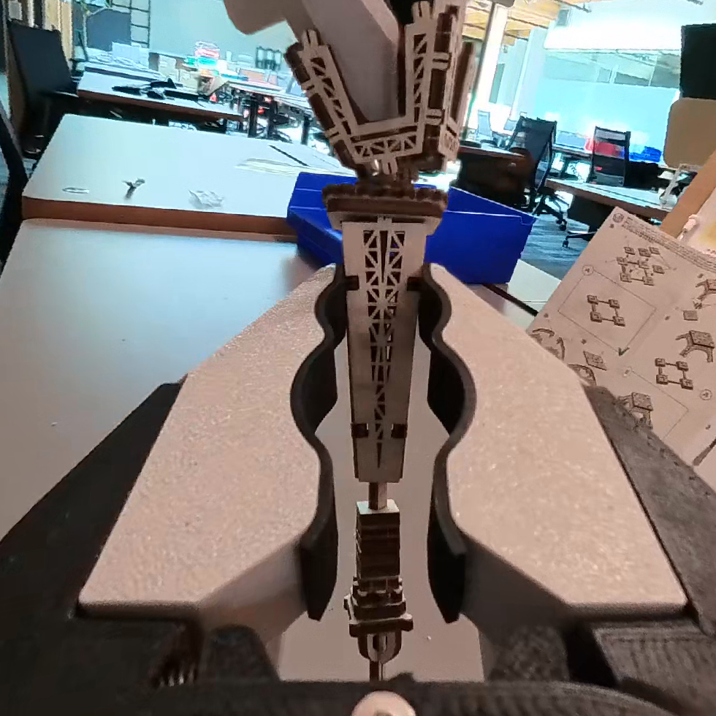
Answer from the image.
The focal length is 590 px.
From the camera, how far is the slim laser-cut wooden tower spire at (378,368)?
around 13.4 centimeters
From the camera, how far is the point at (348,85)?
around 12.4 centimeters
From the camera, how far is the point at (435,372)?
around 10.8 centimeters
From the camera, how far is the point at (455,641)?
around 27.5 centimeters
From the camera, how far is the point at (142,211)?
around 82.9 centimeters
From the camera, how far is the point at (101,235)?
around 74.6 centimeters
